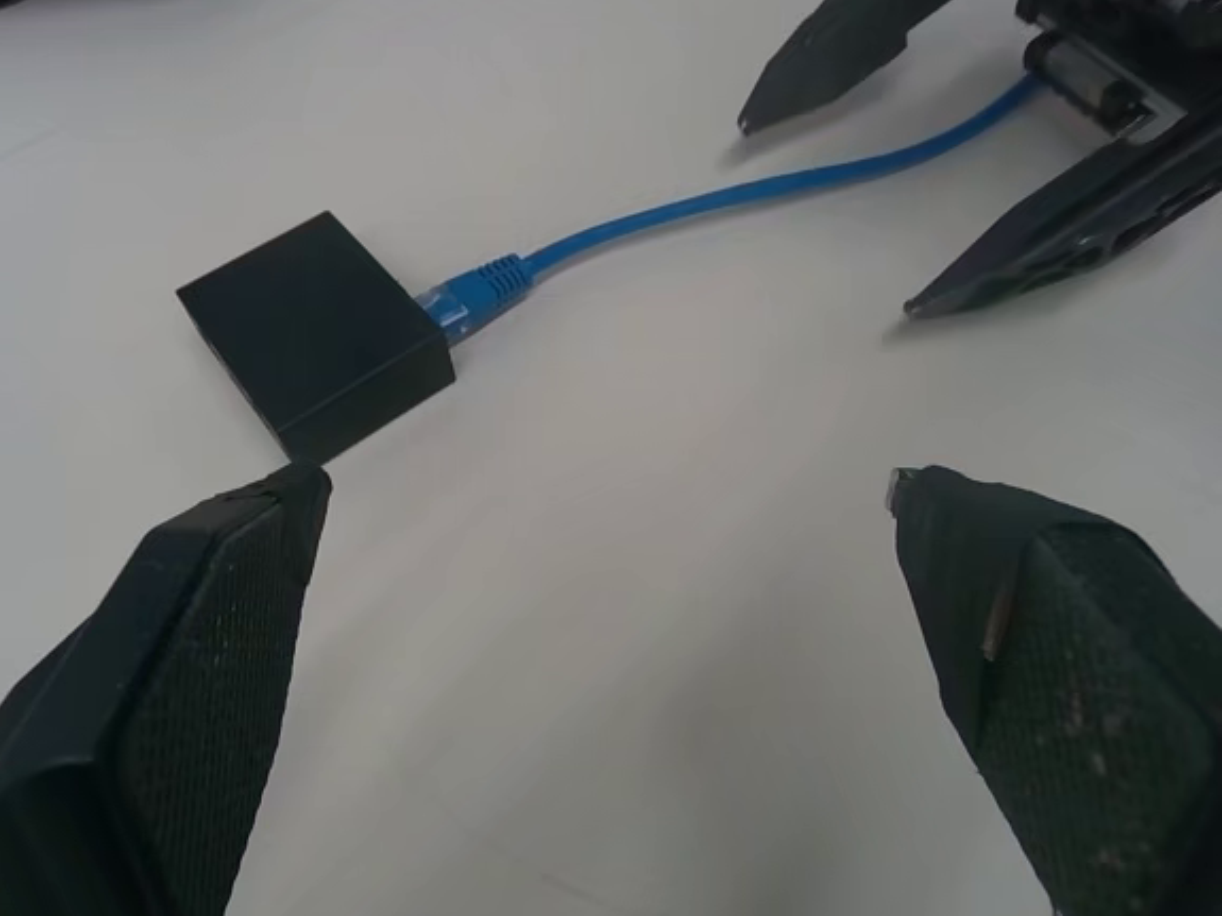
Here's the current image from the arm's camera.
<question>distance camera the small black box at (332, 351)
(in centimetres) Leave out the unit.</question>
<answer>20.2</answer>
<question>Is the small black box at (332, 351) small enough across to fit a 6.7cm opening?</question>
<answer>yes</answer>
